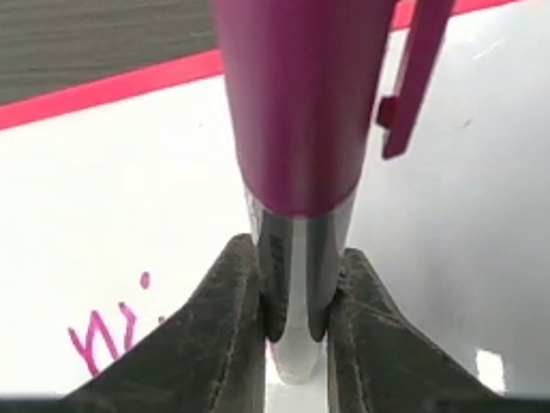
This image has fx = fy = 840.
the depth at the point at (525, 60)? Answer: 15.4 centimeters
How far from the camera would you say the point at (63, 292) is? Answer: 21.4 centimeters
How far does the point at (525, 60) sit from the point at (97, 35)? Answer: 38.0 centimeters
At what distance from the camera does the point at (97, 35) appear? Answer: 49.4 centimeters
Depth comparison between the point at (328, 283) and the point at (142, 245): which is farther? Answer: The point at (142, 245)
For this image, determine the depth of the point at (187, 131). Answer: 18.8 centimeters
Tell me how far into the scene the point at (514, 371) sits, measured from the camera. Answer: 17.0 centimeters
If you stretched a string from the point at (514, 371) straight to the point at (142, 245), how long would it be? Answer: 8.9 centimeters
